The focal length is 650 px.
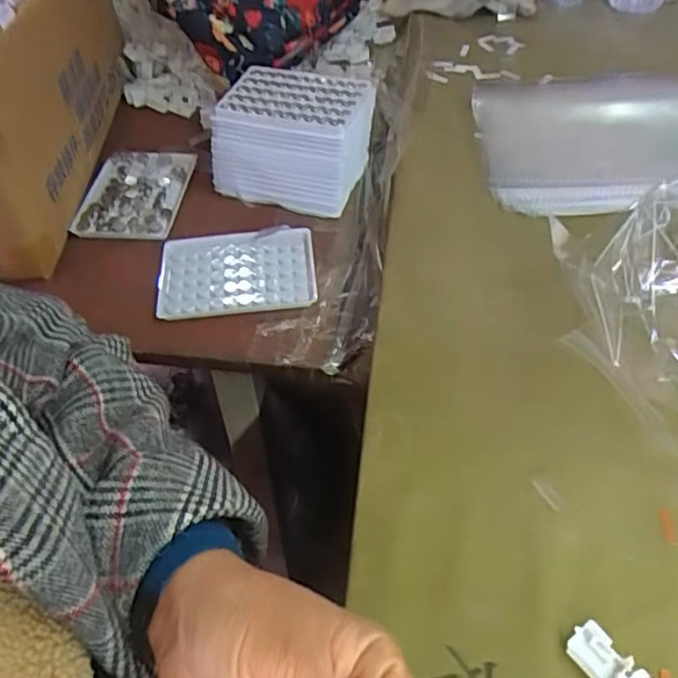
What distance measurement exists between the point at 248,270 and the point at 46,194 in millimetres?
181

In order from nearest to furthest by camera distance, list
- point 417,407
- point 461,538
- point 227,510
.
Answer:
point 227,510
point 461,538
point 417,407

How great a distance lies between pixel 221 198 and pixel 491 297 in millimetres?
289

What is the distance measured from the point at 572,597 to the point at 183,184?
19.23 inches

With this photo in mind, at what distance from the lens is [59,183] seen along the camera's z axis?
0.57 meters

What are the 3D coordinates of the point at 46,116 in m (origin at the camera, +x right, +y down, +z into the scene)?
(-0.245, -0.186, 0.547)

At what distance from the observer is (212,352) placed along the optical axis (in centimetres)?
50.3

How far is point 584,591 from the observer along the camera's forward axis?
1.090ft

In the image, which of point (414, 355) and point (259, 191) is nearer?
point (414, 355)

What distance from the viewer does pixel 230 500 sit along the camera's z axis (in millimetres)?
318

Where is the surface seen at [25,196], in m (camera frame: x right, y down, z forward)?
(-0.250, -0.113, 0.519)

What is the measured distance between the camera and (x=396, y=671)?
0.778 feet

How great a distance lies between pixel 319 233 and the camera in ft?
1.93

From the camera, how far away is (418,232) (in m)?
0.52

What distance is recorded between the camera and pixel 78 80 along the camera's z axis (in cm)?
60.5

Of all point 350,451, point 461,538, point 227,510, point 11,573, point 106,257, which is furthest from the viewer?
point 350,451

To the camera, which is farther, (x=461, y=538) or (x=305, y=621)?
(x=461, y=538)

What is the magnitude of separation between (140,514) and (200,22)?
0.56 m

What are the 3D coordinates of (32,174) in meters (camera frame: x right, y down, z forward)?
(-0.246, -0.132, 0.523)

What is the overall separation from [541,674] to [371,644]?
114mm

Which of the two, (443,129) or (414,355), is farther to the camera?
(443,129)

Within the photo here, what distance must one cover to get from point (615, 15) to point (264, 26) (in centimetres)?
42.2

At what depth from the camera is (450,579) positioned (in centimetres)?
34.0
